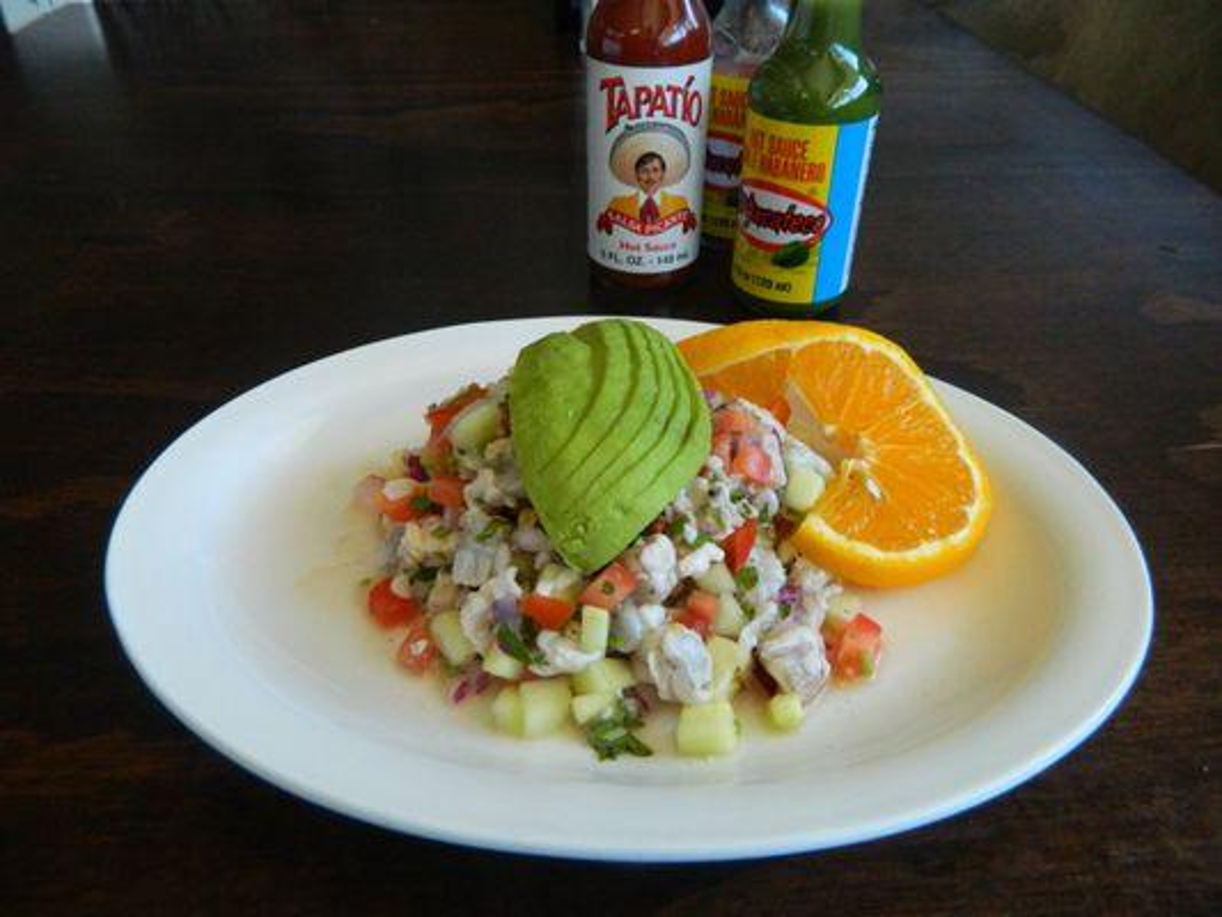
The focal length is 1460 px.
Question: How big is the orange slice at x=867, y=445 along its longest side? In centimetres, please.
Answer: 9.7 cm

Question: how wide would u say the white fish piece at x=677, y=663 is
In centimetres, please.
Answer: 2.2 cm

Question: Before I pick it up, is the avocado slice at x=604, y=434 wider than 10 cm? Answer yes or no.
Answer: No

